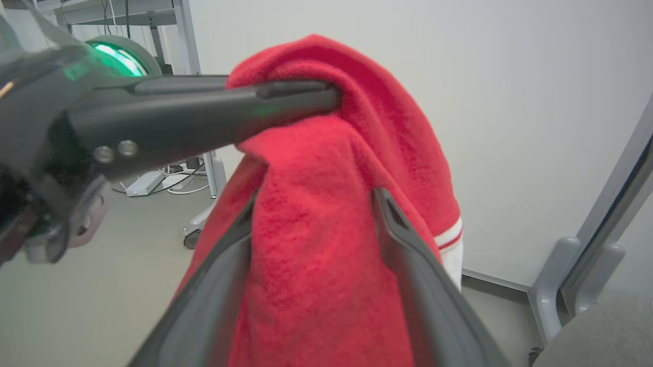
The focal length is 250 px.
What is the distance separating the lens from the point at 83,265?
709mm

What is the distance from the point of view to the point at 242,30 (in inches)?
23.35

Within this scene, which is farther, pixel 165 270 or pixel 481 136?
pixel 165 270

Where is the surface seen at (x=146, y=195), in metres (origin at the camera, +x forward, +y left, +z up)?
(1.060, 0.771, -0.058)

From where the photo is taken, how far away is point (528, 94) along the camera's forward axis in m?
0.424

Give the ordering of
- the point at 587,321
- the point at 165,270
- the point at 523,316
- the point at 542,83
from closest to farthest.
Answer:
1. the point at 587,321
2. the point at 542,83
3. the point at 523,316
4. the point at 165,270

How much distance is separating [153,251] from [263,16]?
2.454 feet

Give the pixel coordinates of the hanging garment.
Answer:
(316,244)

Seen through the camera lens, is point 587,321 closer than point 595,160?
Yes

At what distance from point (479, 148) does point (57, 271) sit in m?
1.156

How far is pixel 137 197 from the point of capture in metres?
1.045

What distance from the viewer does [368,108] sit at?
10.4 centimetres

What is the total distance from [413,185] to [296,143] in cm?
6.6

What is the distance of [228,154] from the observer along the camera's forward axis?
2.592ft

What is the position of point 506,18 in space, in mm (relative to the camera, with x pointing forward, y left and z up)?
(394, -300, 271)

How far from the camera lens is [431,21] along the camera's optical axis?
0.438m

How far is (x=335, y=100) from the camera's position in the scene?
3.88 inches

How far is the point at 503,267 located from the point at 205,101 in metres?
0.726
